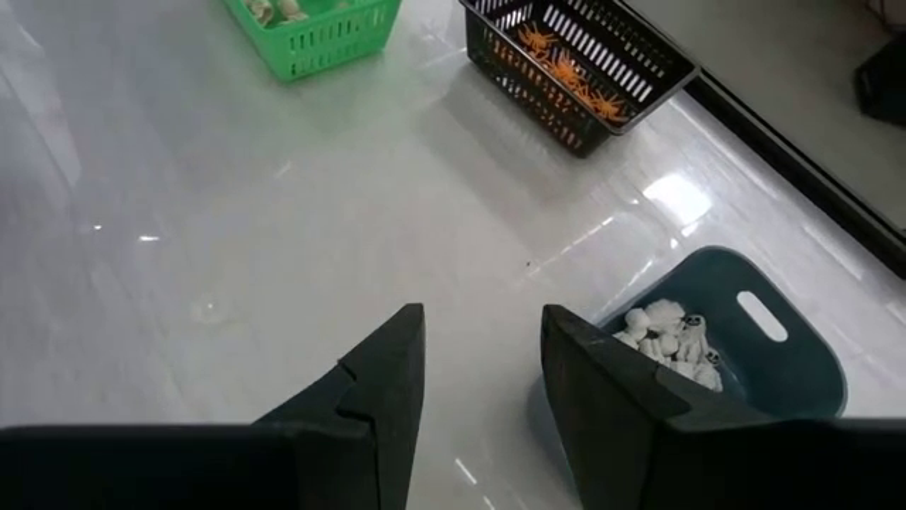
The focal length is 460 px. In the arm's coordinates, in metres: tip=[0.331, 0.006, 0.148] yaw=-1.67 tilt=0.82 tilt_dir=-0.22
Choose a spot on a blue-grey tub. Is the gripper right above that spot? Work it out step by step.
Blue-grey tub: at (718, 343)
Spot straight below the gripper: (433, 416)
Gap right in the picture ≈ 0.174 m
Gap up in the picture ≈ 0.043 m
Picture right, in the arm's axes = (cos(yaw), sin(yaw)) = (cos(-1.67), sin(-1.67)) = (-0.099, -0.995)
Picture up, in the arm's axes = (-sin(yaw), cos(yaw)) = (0.995, -0.099)
Move = gap right · picture right + gap up · picture up = 0.174 · (-0.099, -0.995) + 0.043 · (0.995, -0.099) = (0.026, -0.177) m
Goal = tip + move = (0.331, 0.006) + (0.026, -0.177) = (0.357, -0.171) m
Length of the move = √(0.026² + (-0.177)²) = 0.179 m
Lined up (within 0.02 m)? 0.179 ≥ 0.02, so no
